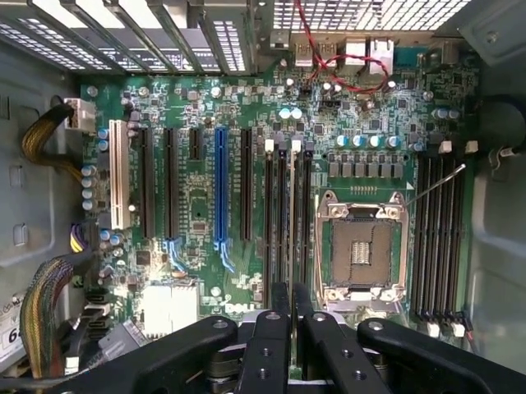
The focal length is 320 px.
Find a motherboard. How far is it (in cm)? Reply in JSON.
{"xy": [228, 185], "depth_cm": 26.3}
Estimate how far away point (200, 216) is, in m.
0.27
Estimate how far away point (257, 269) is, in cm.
27.0
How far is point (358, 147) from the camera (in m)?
0.26
